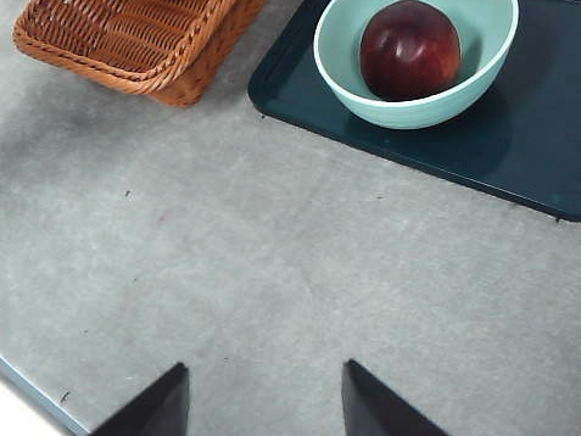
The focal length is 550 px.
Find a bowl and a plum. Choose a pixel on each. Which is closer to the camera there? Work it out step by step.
Bowl: at (347, 7), depth ≈ 37.0 cm
Plum: at (411, 49), depth ≈ 33.1 cm
Compare the depths: 33.1 < 37.0
Answer: plum
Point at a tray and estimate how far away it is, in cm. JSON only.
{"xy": [576, 117], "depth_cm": 33.5}
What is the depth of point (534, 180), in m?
0.326
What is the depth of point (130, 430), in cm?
9.0
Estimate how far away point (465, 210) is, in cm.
33.7
